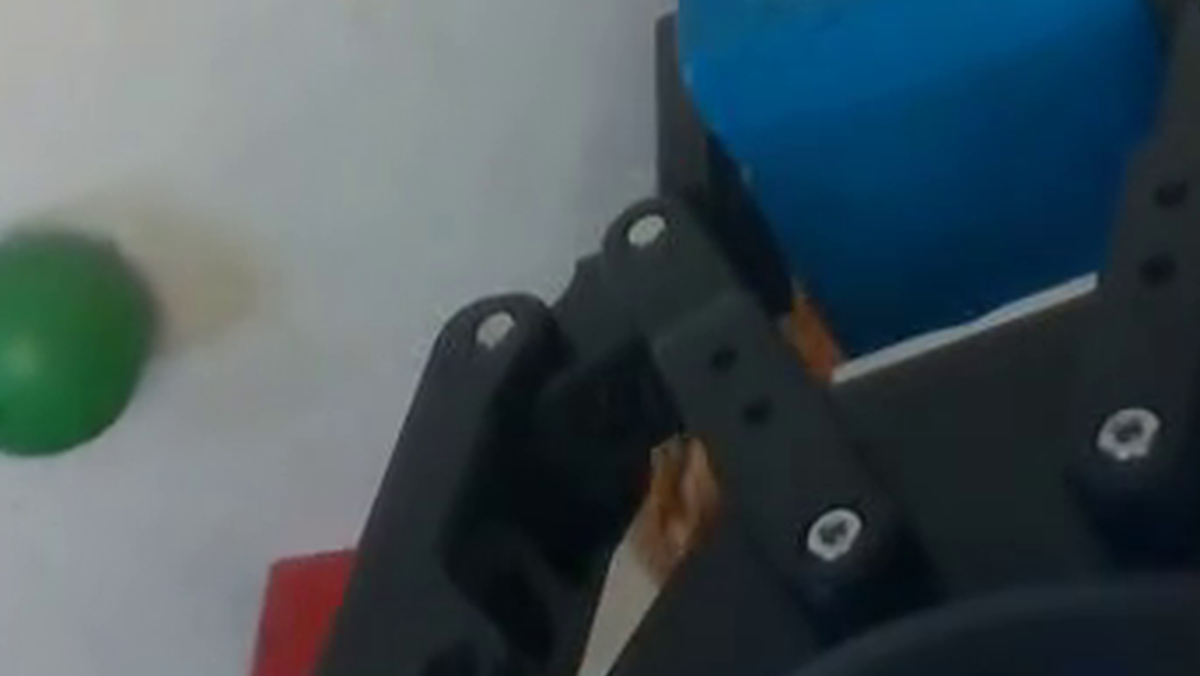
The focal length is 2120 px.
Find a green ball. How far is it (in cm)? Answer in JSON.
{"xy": [36, 338], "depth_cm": 40.7}
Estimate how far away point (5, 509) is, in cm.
48.5
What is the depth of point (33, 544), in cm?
49.3
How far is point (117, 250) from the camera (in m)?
0.44
